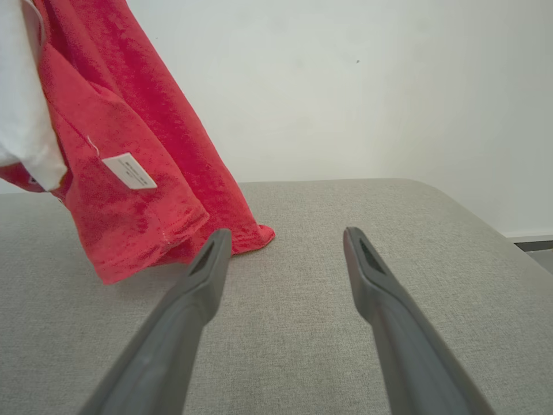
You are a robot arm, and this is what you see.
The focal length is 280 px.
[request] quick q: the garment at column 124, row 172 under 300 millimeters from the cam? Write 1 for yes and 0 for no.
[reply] 1
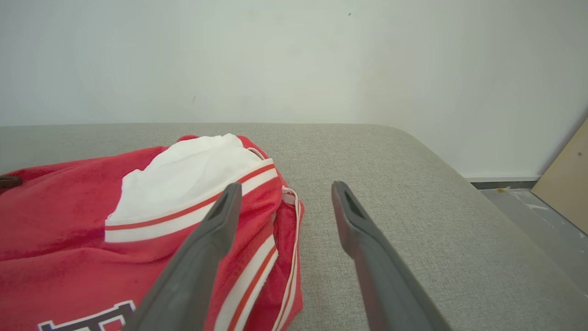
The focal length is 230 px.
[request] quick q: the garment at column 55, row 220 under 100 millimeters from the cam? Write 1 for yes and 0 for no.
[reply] 0
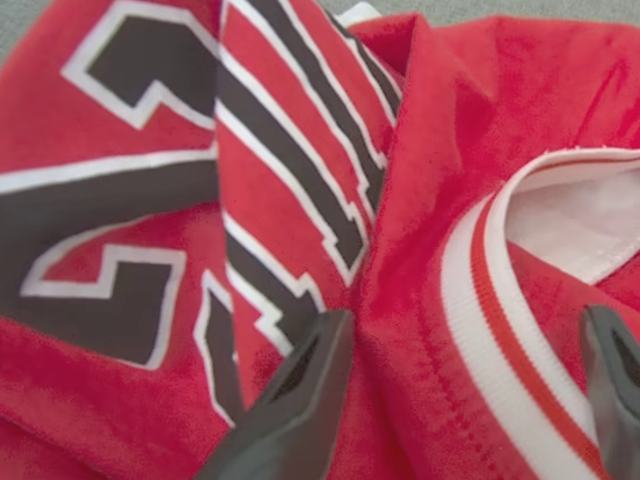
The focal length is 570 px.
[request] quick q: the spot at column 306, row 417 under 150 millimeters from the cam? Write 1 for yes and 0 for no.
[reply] 1
